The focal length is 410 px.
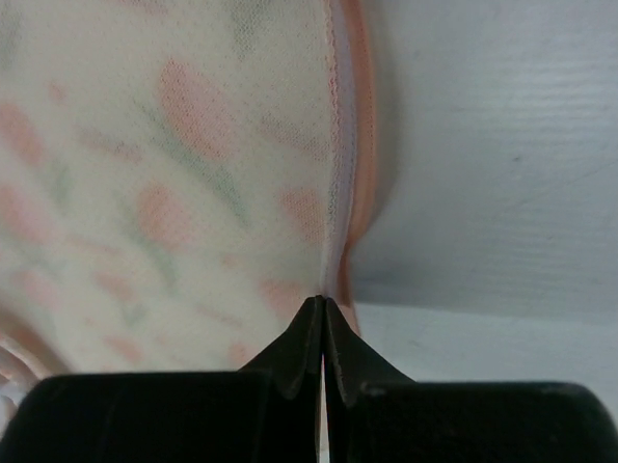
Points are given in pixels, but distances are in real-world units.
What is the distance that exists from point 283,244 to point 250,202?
0.02 metres

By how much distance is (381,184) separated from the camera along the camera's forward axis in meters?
0.12

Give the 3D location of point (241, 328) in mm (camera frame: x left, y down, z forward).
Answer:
(29, 42, 179)

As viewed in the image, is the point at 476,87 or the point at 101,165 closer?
the point at 476,87

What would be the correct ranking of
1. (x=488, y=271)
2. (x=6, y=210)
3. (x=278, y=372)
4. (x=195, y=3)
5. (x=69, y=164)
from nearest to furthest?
(x=278, y=372), (x=195, y=3), (x=488, y=271), (x=69, y=164), (x=6, y=210)

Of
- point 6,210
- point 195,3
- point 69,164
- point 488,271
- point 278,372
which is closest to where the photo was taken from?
point 278,372

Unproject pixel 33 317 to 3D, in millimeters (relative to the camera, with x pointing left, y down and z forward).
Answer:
(146, 45, 219)

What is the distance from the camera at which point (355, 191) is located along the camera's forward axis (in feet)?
0.40

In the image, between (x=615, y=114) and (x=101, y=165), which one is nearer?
(x=615, y=114)

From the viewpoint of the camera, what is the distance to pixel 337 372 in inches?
3.18

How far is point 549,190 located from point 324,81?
67 mm

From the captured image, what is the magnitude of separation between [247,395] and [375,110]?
0.288 ft

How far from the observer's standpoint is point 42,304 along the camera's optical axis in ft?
0.69

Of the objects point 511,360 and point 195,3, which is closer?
point 195,3

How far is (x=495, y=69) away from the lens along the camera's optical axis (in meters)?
0.09

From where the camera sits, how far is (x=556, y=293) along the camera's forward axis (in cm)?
12.8

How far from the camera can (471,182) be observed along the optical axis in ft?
0.37

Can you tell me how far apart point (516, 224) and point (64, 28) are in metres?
0.14

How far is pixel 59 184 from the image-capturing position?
15.8cm

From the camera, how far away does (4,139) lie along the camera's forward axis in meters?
0.15

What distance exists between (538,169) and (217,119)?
9.1cm

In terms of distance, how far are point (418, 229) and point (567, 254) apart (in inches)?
1.77

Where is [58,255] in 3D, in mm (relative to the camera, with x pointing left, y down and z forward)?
(111, 11, 184)
